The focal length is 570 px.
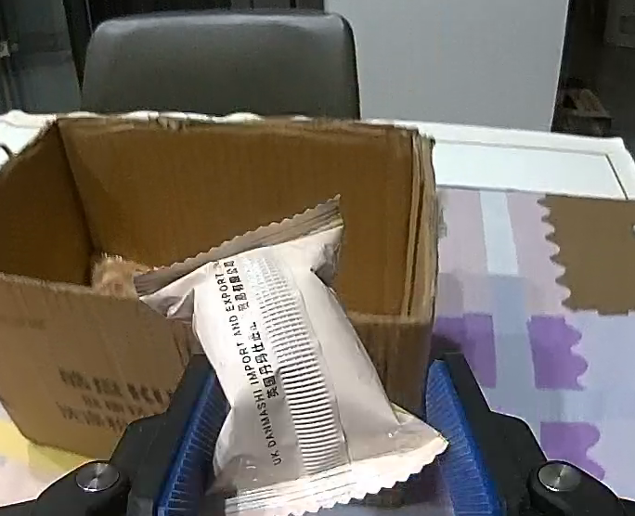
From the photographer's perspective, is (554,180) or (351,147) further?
(554,180)

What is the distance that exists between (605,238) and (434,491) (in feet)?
0.95

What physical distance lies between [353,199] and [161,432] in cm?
25.8

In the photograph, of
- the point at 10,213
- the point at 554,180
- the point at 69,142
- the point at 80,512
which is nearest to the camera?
the point at 80,512

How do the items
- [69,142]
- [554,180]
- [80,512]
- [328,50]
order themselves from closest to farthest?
1. [80,512]
2. [69,142]
3. [554,180]
4. [328,50]

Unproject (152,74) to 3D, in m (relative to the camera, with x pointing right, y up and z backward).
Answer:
(-0.215, 0.235, -0.696)

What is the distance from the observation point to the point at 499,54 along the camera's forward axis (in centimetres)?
128.5

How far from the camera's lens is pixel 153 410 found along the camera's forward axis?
0.830 feet

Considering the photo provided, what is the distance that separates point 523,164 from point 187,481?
21.66 inches

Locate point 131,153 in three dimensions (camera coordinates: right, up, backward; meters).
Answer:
(-0.115, 0.063, -0.337)

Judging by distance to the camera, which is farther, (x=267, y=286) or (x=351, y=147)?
(x=351, y=147)

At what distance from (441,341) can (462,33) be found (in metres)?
1.10

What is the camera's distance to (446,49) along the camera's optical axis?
1.30 metres

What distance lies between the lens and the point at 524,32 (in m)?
1.24

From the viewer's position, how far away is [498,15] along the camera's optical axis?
48.19 inches

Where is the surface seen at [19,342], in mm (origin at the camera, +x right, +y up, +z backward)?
(-138, -42, -240)

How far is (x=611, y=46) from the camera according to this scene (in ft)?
9.67

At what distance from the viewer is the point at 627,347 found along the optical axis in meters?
0.36

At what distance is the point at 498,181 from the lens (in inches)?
21.14

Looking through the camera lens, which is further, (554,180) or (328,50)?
(328,50)

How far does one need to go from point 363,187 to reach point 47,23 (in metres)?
1.67

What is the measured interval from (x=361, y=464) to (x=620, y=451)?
0.920 feet

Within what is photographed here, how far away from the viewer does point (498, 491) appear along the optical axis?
73mm
